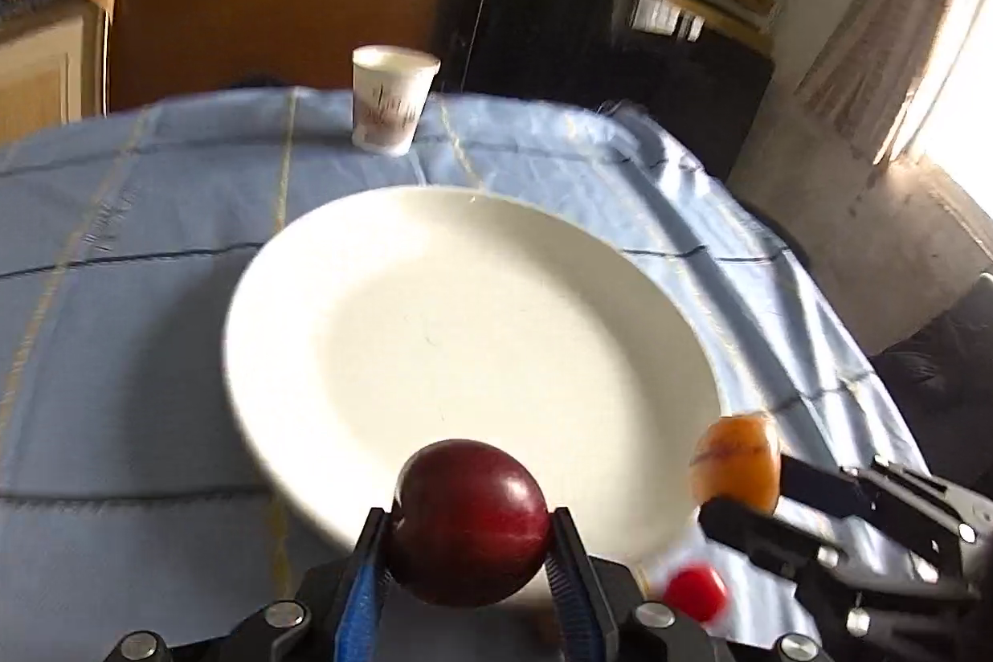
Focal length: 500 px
Prompt: To pick up the dark red plum, how wide is it across?
(1) 0.022 m
(2) 0.035 m
Response: 2

Prompt: For this photo, is the white plate or the paper cup closer to the camera?
(1) the white plate
(2) the paper cup
Response: 1

